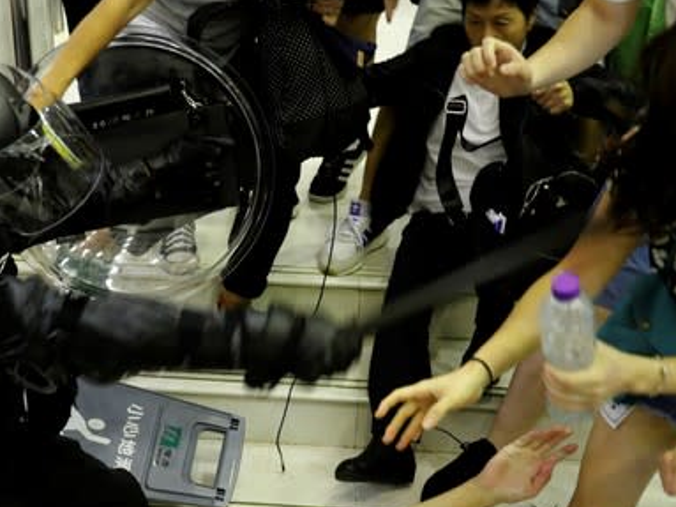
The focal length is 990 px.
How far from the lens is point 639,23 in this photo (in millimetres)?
2181

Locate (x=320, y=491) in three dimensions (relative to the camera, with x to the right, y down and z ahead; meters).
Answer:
(-0.04, 0.51, 2.11)

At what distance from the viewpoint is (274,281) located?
2.35 m

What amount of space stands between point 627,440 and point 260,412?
900 millimetres

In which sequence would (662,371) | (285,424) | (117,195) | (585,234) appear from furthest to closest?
(285,424) > (117,195) > (585,234) > (662,371)

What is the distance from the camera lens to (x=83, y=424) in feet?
6.94

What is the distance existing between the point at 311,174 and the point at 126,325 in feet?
5.80

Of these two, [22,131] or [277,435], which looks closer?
[22,131]

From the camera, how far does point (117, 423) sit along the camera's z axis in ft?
7.01

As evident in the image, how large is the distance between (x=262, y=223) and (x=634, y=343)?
0.89 meters

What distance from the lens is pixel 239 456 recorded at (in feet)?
7.01

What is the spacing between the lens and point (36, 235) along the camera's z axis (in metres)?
1.47

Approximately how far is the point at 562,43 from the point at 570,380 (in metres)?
0.73

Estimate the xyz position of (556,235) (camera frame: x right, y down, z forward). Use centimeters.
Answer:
(39, -3, 185)

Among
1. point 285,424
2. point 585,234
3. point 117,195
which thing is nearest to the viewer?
point 585,234

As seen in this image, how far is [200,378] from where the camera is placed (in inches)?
89.7

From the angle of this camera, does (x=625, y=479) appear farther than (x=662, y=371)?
Yes

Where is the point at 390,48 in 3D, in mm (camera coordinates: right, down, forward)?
(166, -676, 3416)

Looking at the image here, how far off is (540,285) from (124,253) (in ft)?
3.43

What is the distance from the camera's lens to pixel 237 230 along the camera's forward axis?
7.11 feet

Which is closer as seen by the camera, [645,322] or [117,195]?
[645,322]

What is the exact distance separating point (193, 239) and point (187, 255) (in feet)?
0.16

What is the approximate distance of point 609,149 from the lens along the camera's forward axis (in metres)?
1.58
